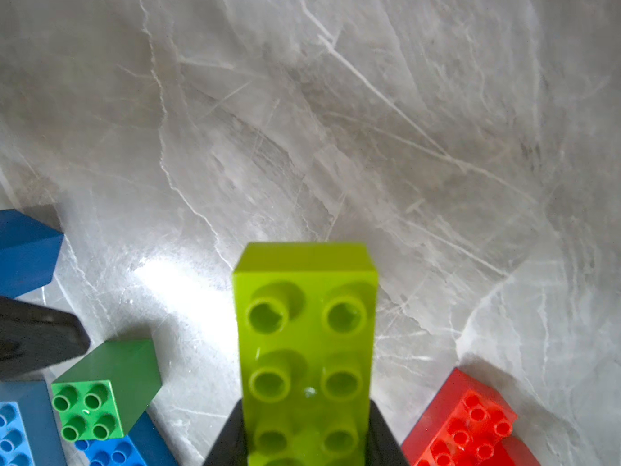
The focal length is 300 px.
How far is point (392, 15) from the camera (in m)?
0.146
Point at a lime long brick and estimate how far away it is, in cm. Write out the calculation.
Location: (303, 286)
Edges: (242, 373), (369, 373)
Size in the image = 369 - 242 = 127 px
True size ≈ 3.0 cm
Depth = focal length · true size / size in the image = 300 · 3.0 / 127 = 7.1 cm
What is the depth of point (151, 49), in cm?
15.4
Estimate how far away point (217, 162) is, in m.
0.163
